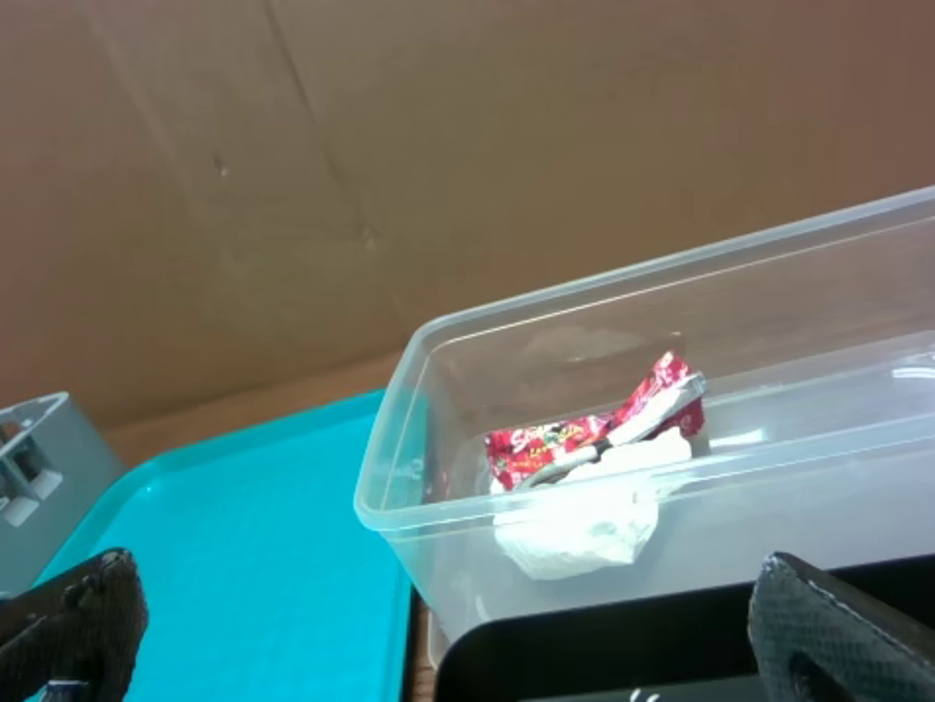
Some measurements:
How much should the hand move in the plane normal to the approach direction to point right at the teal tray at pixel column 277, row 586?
It's 10.4 centimeters left and 22.3 centimeters down in the gripper's frame.
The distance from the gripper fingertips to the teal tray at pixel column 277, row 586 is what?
Looks like 33.3 centimeters.
